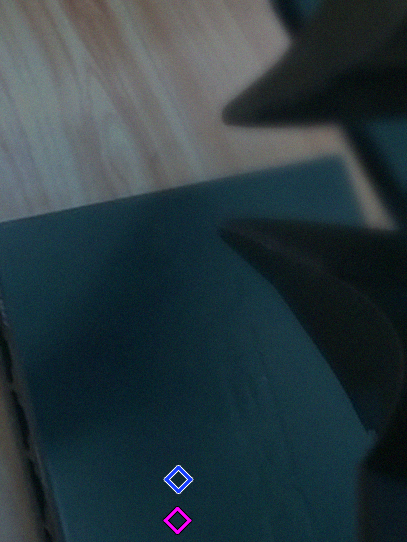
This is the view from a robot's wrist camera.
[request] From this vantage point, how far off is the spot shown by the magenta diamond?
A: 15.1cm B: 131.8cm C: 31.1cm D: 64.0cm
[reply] A
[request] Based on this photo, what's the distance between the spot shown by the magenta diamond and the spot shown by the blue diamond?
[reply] 0.8cm
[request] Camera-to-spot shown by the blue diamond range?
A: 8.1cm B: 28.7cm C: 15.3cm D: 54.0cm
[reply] C
